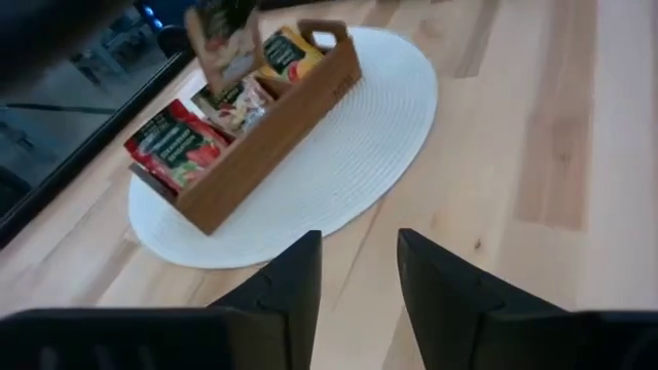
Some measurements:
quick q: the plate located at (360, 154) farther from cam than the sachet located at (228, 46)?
yes
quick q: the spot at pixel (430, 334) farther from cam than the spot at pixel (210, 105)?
no
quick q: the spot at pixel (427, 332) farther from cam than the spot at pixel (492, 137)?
no
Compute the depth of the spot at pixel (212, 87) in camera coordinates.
It's about 27.8cm away.
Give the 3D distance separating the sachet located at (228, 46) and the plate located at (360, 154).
Around 14.2cm.
